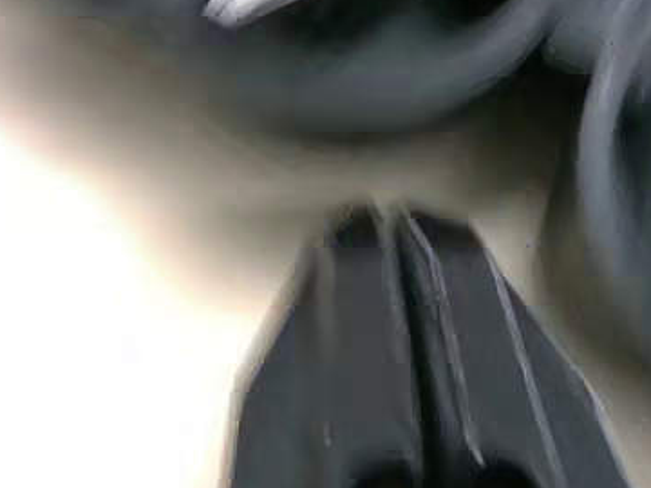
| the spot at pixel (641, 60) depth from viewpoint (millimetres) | 98 |
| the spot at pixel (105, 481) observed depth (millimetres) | 102 |
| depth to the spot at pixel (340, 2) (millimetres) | 103 |
